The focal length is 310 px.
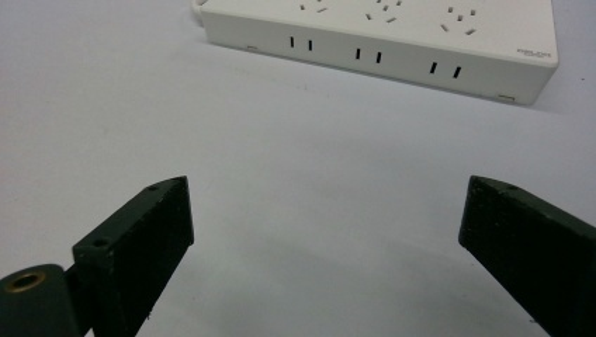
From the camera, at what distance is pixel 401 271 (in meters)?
0.117

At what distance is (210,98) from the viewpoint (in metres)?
0.186

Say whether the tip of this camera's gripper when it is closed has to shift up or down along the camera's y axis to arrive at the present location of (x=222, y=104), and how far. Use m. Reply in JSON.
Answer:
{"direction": "up", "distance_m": 0.047}

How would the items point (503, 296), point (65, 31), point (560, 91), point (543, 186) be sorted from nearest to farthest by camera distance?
point (503, 296), point (543, 186), point (560, 91), point (65, 31)

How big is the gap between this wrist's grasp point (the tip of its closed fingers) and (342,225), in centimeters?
2.6

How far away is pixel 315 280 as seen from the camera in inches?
4.59

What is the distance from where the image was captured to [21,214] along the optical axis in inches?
5.58

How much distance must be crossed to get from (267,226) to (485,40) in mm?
154

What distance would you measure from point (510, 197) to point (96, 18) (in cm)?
32.2

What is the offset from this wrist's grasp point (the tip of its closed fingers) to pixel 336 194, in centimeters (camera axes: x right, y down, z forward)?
(0.9, 0.3, 2.7)

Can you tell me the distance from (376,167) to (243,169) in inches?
2.54

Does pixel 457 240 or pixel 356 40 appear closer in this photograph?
pixel 457 240

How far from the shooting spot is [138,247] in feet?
0.218

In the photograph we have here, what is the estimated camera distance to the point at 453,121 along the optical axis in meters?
0.163

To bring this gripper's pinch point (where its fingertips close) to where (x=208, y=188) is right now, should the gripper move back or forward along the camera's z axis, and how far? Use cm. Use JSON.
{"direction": "forward", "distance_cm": 3.3}

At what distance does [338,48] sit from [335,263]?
0.131 meters

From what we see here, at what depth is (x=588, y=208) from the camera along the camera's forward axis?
0.129 metres

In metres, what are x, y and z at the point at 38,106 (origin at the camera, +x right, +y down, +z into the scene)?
(-0.163, -0.040, 0.191)

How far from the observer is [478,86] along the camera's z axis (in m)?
0.171

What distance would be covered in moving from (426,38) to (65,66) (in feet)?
0.797

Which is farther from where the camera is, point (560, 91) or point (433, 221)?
point (560, 91)

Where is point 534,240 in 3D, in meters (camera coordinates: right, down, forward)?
(0.055, 0.017, 0.070)

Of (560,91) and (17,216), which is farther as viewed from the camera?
(560,91)

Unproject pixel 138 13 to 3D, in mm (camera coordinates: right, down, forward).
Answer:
(-137, -135, 262)

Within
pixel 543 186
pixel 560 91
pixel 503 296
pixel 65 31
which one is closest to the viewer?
pixel 503 296

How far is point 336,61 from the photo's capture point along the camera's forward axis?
0.636ft
